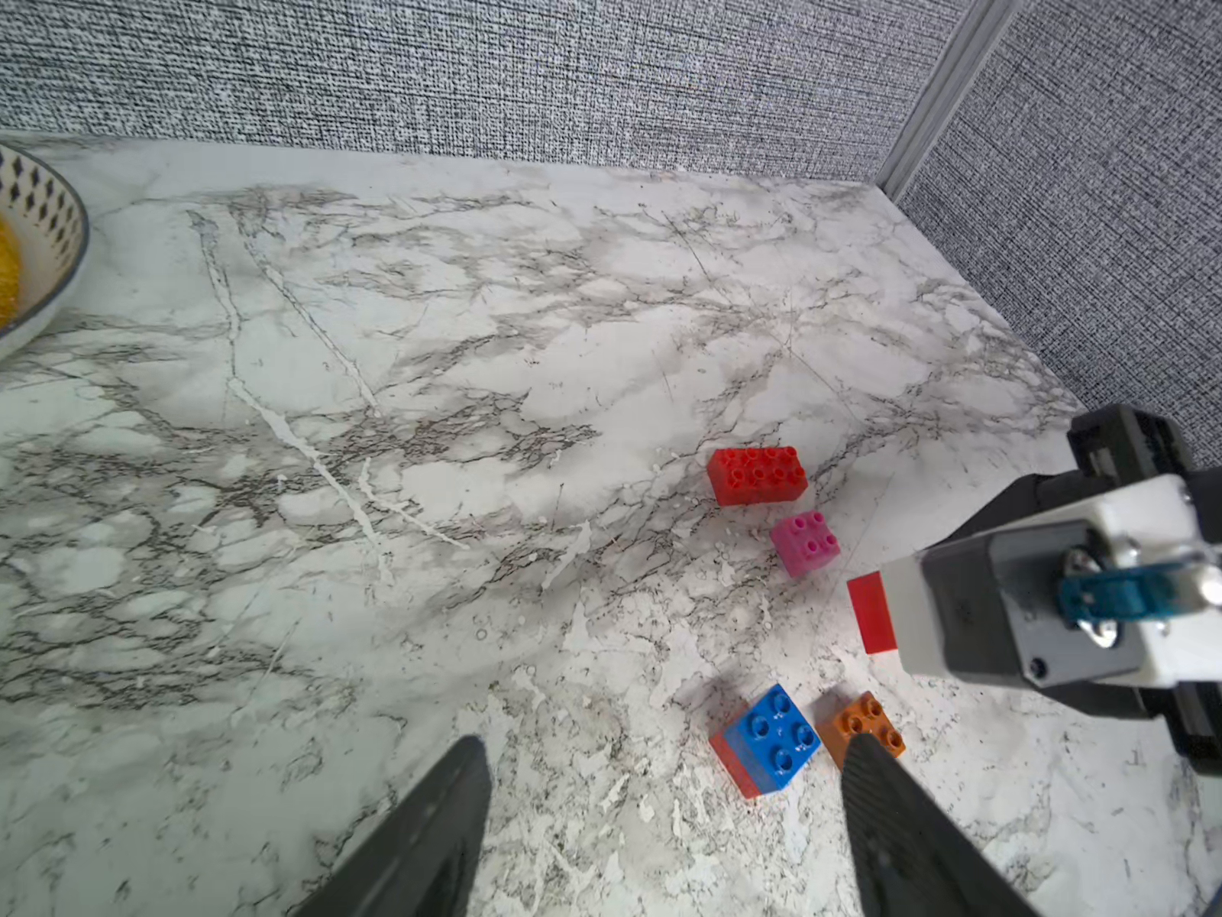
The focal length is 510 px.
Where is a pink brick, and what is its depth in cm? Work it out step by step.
Location: (806, 545)
Endpoints: (779, 555), (829, 530)
Apparent span = √((829 - 779)² + (555 - 530)²) = 56 px
True span ≈ 3.5 cm
Depth = focal length · true span / apparent span = 510 · 3.5 / 56 = 31.9 cm
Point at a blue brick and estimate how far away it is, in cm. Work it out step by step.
Location: (771, 737)
Endpoints: (742, 763), (803, 718)
Apparent span = √((803 - 742)² + (763 - 718)²) = 76 px
True span ≈ 3.5 cm
Depth = focal length · true span / apparent span = 510 · 3.5 / 76 = 23.5 cm
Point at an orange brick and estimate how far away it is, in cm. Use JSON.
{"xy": [863, 717], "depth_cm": 26.8}
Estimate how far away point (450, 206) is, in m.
0.417
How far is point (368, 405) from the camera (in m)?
0.303
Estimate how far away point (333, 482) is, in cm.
27.3
